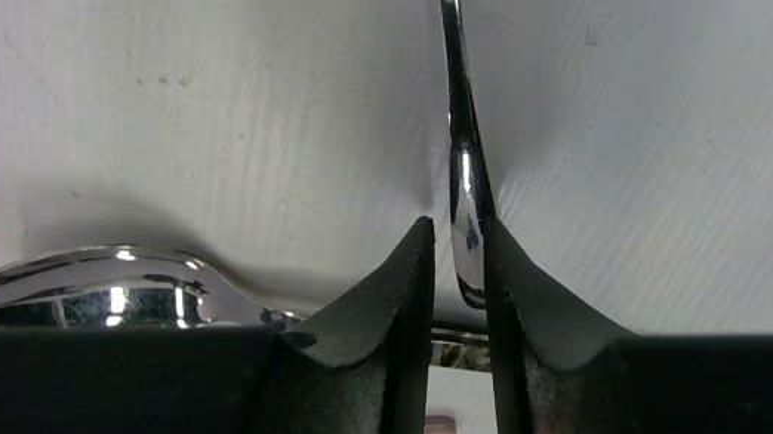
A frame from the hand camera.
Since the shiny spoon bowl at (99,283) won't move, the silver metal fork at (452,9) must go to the left in the image to meet it.
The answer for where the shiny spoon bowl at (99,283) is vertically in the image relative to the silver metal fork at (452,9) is down.
